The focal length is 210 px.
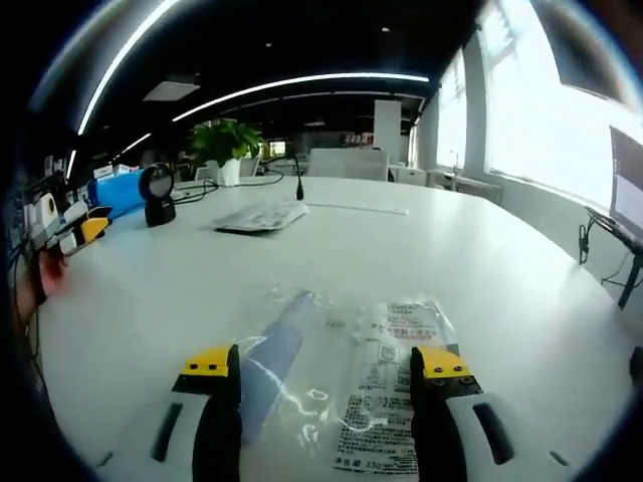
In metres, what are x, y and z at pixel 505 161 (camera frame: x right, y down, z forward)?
(1.413, -0.714, 1.218)

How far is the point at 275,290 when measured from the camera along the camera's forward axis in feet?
0.602

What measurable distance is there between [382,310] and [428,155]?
4858 millimetres

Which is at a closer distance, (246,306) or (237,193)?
(246,306)

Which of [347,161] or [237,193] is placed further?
[347,161]

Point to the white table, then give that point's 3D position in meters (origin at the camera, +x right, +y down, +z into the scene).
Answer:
(482,280), at (0.171, 0.038, 0.200)

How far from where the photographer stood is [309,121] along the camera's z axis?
477.1 cm

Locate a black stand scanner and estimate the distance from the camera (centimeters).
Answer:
(156, 196), 33.0 centimeters

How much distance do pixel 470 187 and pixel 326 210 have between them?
1464 millimetres

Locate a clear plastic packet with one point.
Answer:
(347,377)

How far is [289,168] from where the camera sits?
4081mm

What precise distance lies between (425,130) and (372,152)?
4.415 m

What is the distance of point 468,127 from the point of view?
70.36 inches

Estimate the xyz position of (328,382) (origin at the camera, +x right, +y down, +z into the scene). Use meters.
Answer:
(-0.003, 0.075, 0.102)

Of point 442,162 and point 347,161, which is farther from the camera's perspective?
point 442,162

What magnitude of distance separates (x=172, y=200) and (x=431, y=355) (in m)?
0.541

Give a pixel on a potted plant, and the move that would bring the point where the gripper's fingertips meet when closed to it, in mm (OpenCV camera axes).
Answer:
(226,142), offset (-454, -490, 588)

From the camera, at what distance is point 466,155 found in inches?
76.36

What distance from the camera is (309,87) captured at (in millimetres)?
3702

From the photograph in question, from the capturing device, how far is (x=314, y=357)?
0.119 meters

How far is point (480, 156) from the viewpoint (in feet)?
5.220
